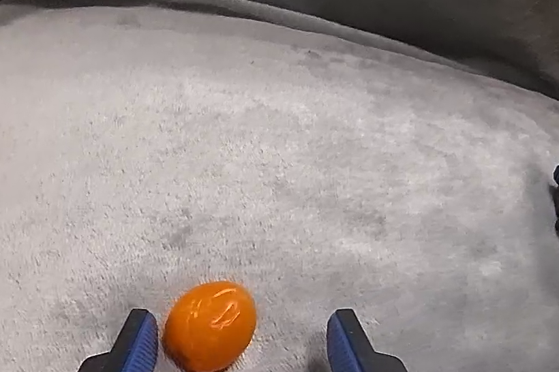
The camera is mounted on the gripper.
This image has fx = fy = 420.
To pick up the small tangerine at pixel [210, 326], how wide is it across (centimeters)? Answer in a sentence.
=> A grasp on the small tangerine at pixel [210, 326] requires a jaw opening of about 3.0 cm.
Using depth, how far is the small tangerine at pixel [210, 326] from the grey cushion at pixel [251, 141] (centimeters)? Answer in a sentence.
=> distance from the small tangerine at pixel [210, 326] to the grey cushion at pixel [251, 141] is roughly 9.2 cm
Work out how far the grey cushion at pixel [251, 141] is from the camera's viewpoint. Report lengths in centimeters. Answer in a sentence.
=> From the lens, the grey cushion at pixel [251, 141] is about 17.8 cm away.
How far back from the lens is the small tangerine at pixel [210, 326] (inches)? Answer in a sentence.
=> The small tangerine at pixel [210, 326] appears at a camera distance of 4.4 in.
